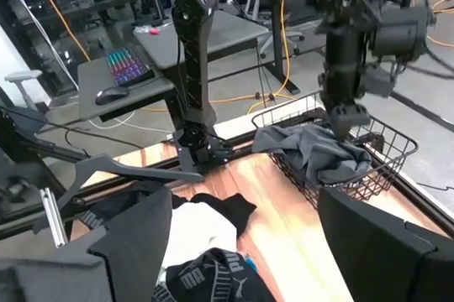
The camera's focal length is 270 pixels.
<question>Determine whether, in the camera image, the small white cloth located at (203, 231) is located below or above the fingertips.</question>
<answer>below</answer>
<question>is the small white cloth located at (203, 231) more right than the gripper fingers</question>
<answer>no</answer>
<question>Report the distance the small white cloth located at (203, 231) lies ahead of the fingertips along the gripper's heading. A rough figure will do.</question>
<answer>14 in</answer>
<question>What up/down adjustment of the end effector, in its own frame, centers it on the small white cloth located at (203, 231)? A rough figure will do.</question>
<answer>down: 11 in</answer>
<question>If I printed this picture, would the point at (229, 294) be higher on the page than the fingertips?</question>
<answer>no</answer>
